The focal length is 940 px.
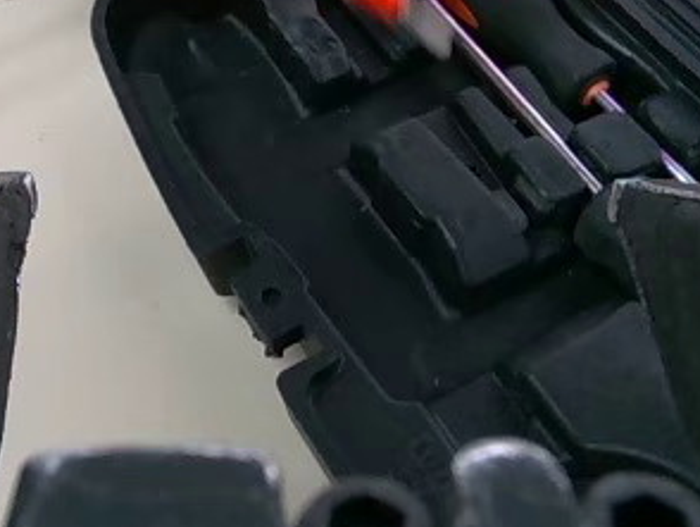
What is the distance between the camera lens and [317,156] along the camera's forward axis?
0.869 feet

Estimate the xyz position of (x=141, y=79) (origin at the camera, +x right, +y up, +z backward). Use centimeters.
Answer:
(-5.9, 5.2, -26.1)

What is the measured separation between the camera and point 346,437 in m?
0.210

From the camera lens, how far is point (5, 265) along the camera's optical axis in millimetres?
91

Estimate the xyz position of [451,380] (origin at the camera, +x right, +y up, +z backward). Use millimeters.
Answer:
(24, -27, -230)

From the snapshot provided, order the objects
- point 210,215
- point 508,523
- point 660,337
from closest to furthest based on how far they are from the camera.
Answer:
point 508,523 < point 660,337 < point 210,215

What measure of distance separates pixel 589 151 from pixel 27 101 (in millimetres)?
167

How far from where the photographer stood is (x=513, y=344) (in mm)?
235

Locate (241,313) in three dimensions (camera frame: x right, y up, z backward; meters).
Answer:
(-0.026, -0.012, -0.229)

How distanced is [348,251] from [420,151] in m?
0.032

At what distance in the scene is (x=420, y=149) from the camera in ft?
0.819

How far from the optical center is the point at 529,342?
0.770 ft

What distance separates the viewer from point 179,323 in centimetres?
24.7

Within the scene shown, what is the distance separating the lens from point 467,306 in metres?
0.239

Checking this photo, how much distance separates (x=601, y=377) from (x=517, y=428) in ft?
0.072

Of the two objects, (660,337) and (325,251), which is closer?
(660,337)

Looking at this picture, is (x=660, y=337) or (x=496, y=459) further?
(x=660, y=337)

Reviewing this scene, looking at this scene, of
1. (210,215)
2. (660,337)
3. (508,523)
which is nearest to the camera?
(508,523)

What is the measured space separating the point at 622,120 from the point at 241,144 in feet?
0.338

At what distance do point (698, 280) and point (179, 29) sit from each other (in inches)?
8.78

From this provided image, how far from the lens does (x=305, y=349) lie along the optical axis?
22.5cm

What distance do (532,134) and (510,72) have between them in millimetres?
21
